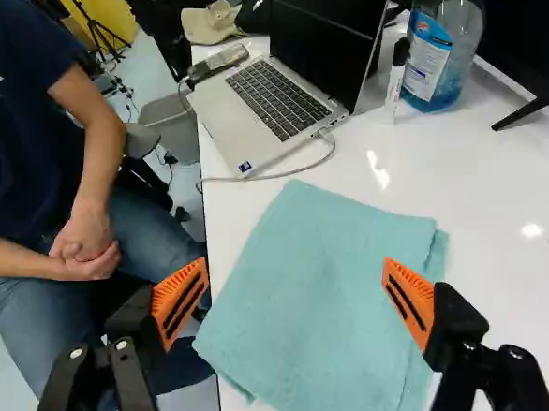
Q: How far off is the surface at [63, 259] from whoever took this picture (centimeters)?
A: It's roughly 51.7cm from the lens.
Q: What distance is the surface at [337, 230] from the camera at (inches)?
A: 10.9in or so.
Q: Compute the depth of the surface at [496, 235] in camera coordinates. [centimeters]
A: It's about 22.7cm away.
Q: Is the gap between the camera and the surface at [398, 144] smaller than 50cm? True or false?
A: True
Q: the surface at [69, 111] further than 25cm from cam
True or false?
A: True
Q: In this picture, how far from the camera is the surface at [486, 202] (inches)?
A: 9.8in.
